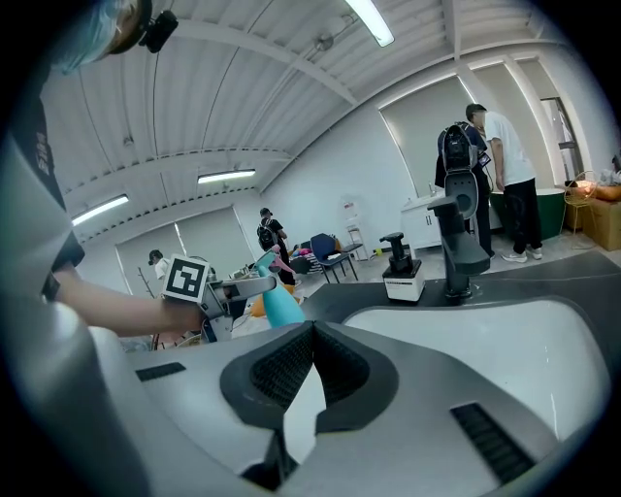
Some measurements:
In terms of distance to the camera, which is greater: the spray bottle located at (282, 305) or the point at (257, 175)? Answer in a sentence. My answer is the point at (257, 175).
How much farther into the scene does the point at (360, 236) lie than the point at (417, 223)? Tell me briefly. Around 0.59 meters, I think.
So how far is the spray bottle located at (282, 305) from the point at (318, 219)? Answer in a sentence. The distance is about 3.35 meters.
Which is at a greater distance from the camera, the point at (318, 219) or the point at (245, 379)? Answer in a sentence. I think the point at (318, 219).
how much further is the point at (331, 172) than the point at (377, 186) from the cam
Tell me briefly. By about 0.48 meters.
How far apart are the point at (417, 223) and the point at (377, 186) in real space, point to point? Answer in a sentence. It comes to 1.05 meters.
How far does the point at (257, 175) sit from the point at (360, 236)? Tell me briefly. About 3.39 meters apart.
